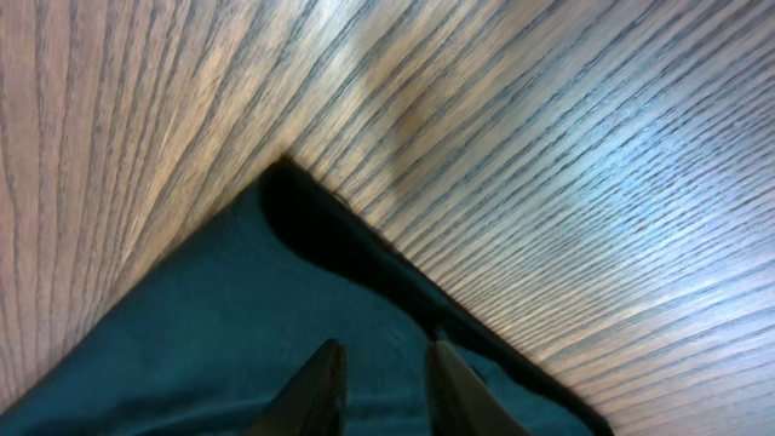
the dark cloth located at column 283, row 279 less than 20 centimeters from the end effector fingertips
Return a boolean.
True
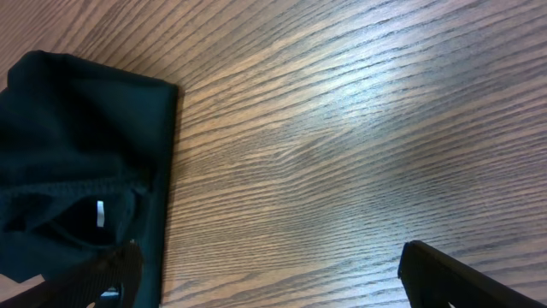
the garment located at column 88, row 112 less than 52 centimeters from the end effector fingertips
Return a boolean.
True
